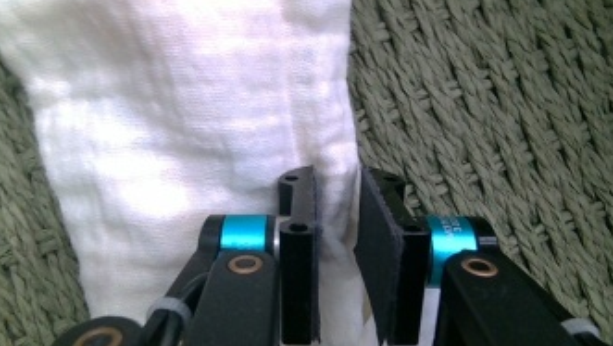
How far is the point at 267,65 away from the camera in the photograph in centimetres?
10.6

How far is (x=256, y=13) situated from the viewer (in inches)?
4.29

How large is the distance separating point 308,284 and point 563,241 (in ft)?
0.312

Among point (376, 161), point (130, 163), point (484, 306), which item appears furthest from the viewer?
point (376, 161)

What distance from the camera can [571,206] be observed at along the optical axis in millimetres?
127

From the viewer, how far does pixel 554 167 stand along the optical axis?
12.7 centimetres

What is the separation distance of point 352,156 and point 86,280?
73mm

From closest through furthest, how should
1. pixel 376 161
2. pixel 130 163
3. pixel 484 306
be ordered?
pixel 484 306 < pixel 130 163 < pixel 376 161

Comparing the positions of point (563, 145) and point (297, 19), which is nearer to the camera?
point (297, 19)

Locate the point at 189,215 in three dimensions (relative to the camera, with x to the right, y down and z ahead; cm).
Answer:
(-2.7, 1.0, 9.2)

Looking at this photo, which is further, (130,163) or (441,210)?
(441,210)

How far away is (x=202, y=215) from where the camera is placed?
0.305 feet

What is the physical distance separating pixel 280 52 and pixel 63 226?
0.075 metres

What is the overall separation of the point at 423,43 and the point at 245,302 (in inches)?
3.77

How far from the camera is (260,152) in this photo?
94 mm

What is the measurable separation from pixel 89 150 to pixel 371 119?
7.5 centimetres

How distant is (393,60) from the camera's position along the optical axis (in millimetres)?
120

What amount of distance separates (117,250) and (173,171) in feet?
0.072

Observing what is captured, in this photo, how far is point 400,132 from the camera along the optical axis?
0.121 m

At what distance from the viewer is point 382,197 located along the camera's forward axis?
8.7cm

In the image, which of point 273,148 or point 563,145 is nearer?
point 273,148

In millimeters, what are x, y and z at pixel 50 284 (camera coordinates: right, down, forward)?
(-70, 30, 107)

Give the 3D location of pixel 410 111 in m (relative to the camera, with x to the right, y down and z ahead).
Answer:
(0.031, -0.018, 0.121)
